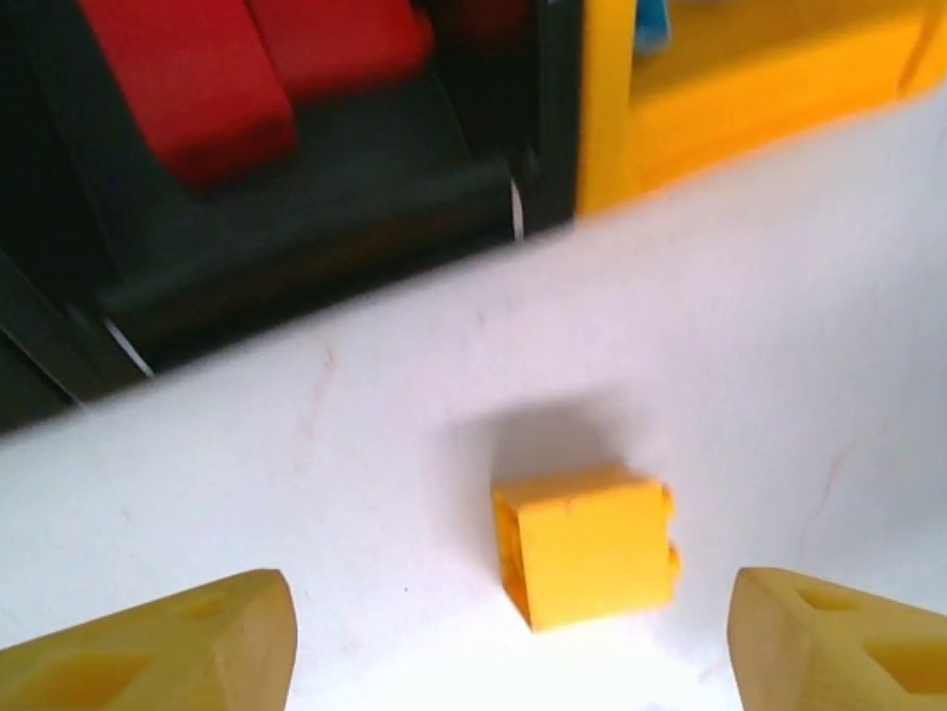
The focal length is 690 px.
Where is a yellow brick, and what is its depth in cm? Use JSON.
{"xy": [587, 552], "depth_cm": 17.2}
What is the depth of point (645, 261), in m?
0.210
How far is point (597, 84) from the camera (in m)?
0.142
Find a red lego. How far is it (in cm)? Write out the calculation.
Pixel: (167, 13)
Edge pixels: (119, 87), (255, 27)
Size in pixels = sqrt((255 - 119)^2 + (87 - 27)^2) = 149 px
True size: about 3.2 cm
Depth = focal length * true size / size in pixels = 690 * 3.2 / 149 = 14.8 cm
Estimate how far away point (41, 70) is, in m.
0.170
